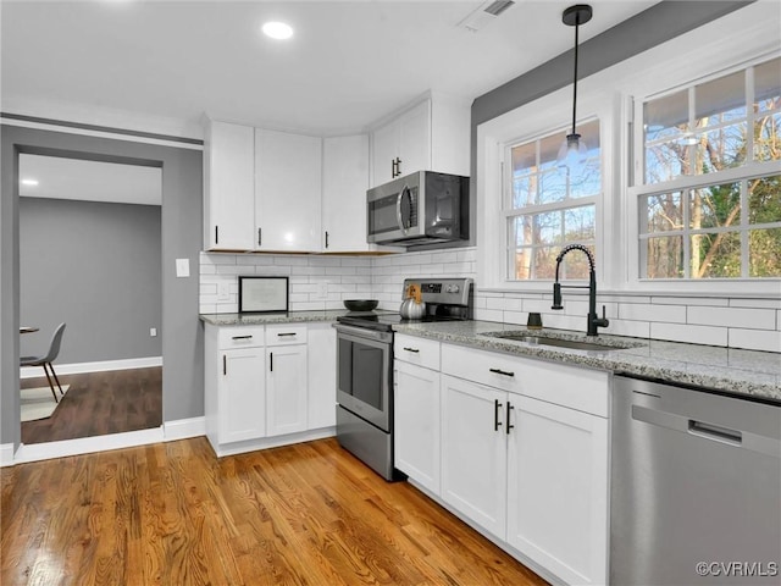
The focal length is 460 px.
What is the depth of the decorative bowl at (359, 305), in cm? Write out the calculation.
Opposite edges: (343, 305), (378, 305)
True span: about 27.7 cm
Apparent span = 378 - 343 = 35 px
Depth = focal length * true span / apparent span = 460 * 27.7 / 35 = 364.1 cm
